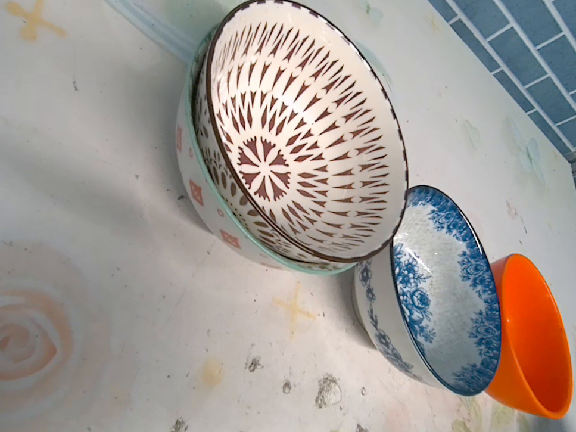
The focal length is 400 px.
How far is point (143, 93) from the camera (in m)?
0.208
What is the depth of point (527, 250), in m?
0.504
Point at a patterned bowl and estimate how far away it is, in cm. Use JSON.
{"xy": [422, 286], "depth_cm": 28.3}
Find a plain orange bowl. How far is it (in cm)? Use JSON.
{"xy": [545, 388], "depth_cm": 30.2}
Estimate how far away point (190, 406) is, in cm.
18.0
